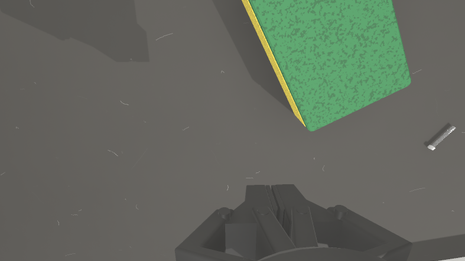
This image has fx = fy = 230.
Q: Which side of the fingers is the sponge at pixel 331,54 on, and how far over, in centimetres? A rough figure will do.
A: Maybe 4 cm to the right.
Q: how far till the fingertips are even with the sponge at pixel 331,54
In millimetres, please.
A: The sponge at pixel 331,54 is 47 mm ahead.
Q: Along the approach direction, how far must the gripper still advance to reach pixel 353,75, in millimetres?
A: 47 mm in the pointing direction.
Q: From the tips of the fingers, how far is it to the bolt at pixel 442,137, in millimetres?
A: It's 176 mm.
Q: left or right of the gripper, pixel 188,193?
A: The answer is left.
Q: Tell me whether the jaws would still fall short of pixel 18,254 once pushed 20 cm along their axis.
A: no
